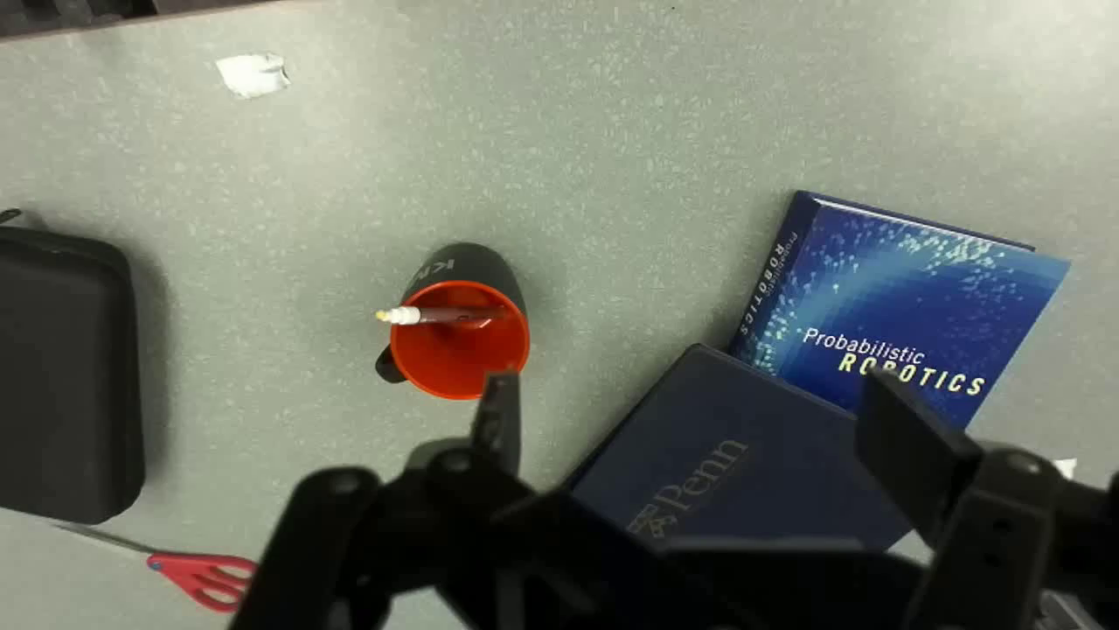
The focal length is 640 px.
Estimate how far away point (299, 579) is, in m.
0.09
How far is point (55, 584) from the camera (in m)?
0.60
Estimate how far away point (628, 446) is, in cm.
48.9
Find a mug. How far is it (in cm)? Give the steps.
Pixel: (441, 355)
Endpoints: (437, 395), (494, 252)
Apparent size = √((494 - 437)² + (395 - 252)²) = 154 px
Actual size ≈ 10.5 cm
Distance = focal length × actual size / apparent size = 640 × 10.5 / 154 = 43.6 cm
